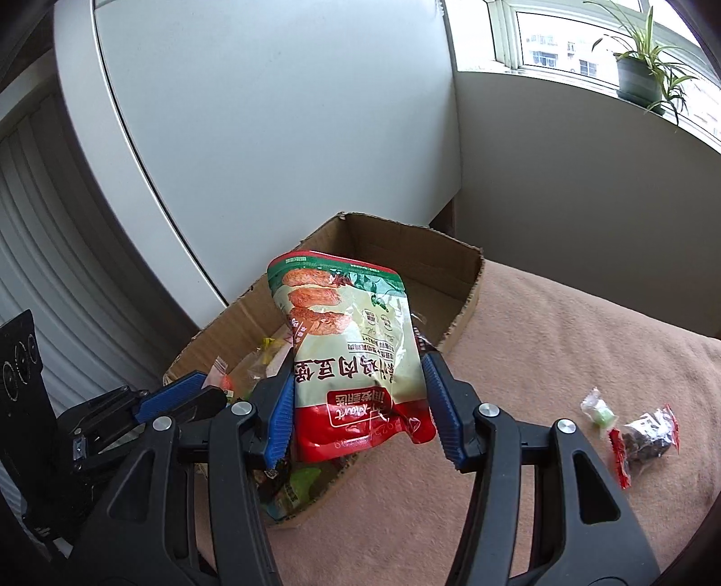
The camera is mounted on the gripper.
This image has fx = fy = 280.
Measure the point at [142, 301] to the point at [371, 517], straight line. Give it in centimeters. Just about 36.9 centimeters.
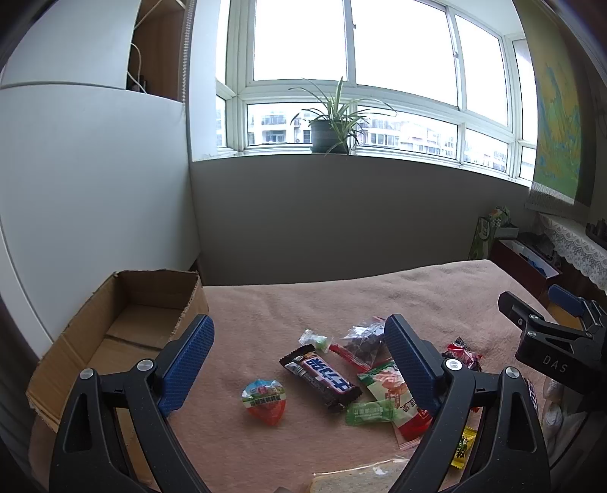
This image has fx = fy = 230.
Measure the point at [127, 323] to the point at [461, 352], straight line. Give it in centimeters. Just about 44.2 centimeters.
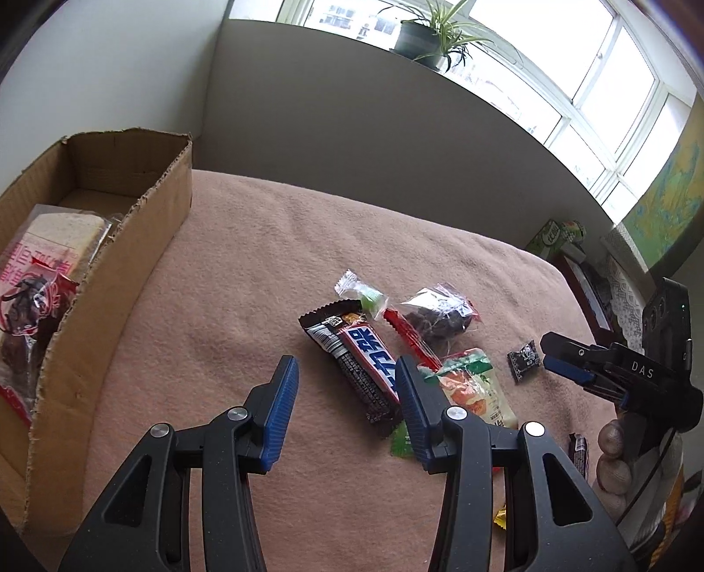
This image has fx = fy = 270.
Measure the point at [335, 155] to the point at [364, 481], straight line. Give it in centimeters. Just about 65.9 centimeters.
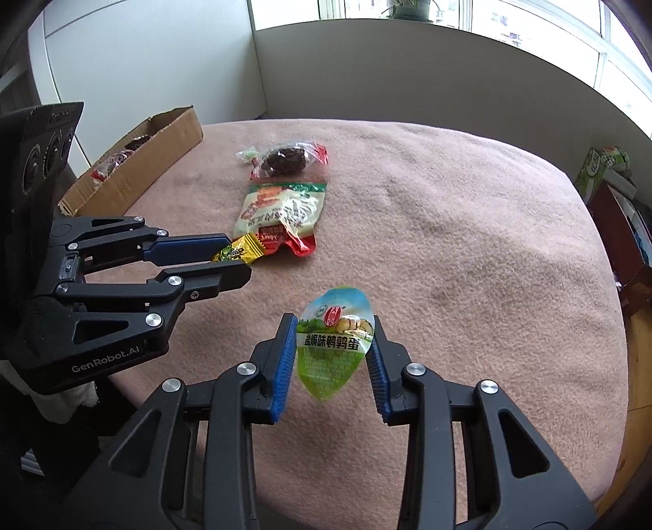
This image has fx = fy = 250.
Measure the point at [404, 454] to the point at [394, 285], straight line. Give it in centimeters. Just about 10.9 centimeters.
